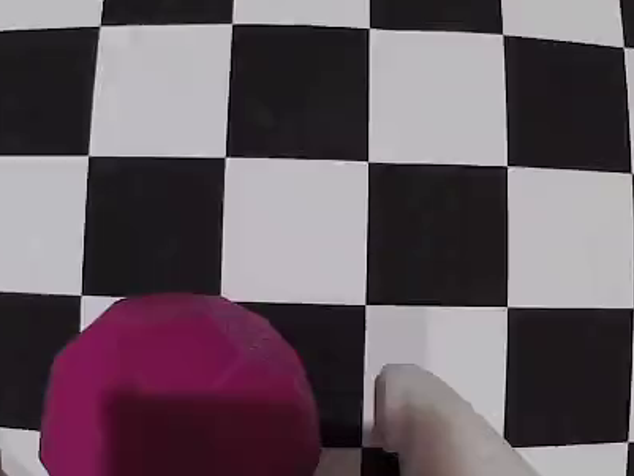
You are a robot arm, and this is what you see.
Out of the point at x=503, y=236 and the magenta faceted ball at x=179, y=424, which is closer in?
magenta faceted ball at x=179, y=424

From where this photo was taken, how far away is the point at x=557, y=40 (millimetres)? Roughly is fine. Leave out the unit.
127

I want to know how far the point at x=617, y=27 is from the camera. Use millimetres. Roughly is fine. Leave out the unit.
128

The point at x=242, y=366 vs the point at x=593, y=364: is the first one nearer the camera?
Yep.

